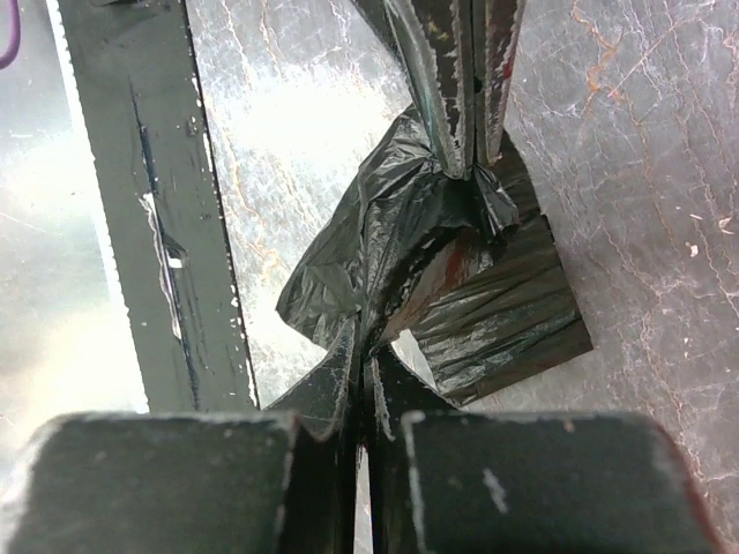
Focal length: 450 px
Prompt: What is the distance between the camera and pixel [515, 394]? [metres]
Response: around 0.355 meters

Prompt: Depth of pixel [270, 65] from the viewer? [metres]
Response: around 0.359 meters

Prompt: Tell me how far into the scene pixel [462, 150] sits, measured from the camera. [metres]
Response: around 0.101 meters

